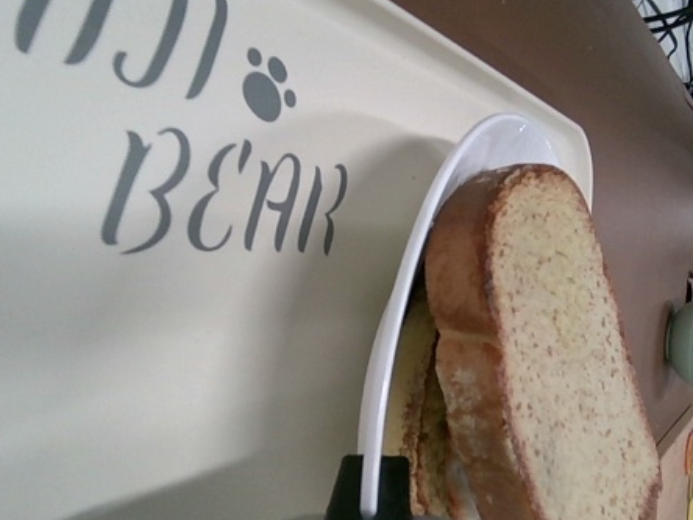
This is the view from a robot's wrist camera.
larger camera distance the spot at column 525, row 434 or the spot at column 125, row 42:
The spot at column 525, row 434
true distance the spot at column 626, row 394 to the spot at column 21, row 344:
20 cm
point-to-point distance the spot at column 125, row 42–the spot at column 356, row 189:
9 cm
the spot at column 21, row 344 camera range:
13 cm
the spot at column 356, row 189 distance to camera:
21 cm
